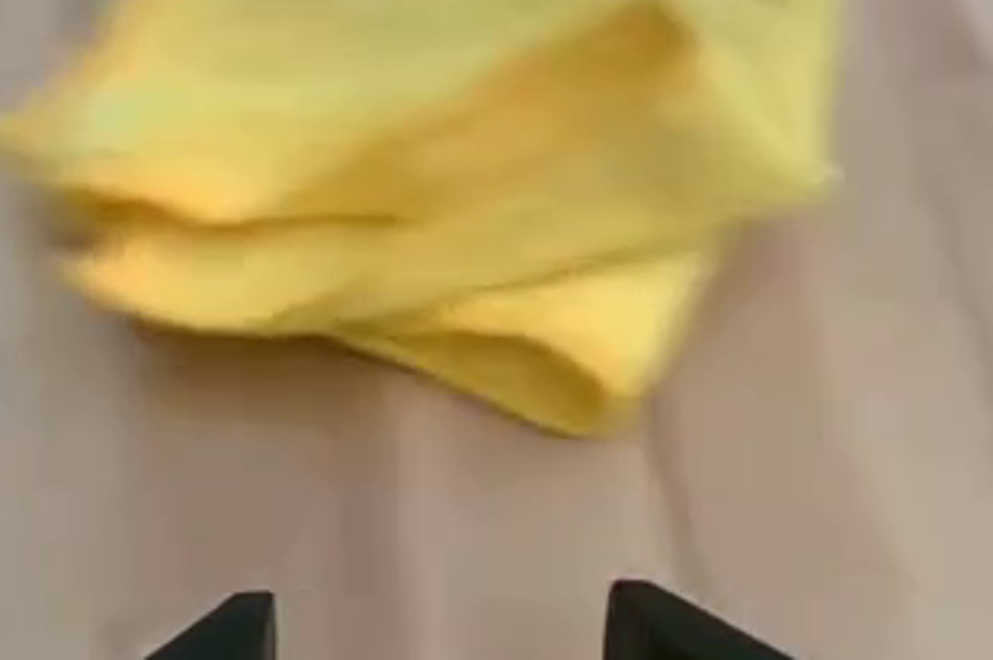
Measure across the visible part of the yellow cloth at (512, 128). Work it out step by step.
Actual span ~ 15.7 cm
Edge pixels: (109, 20), (796, 204)
Span in the image = sqrt((796 - 109)**2 + (204 - 20)**2) = 711 px
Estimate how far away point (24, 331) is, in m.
0.219
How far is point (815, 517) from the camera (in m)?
0.199
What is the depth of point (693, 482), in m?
0.203
